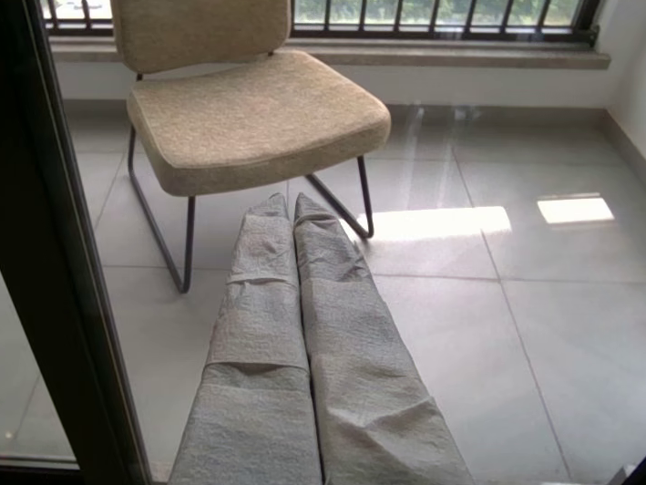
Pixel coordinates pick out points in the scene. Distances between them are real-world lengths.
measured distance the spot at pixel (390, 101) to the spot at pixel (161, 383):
1.36 m
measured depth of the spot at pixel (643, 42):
2.05 m
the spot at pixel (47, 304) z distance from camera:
0.69 m
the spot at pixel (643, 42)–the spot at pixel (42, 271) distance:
2.05 m
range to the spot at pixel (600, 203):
1.91 m
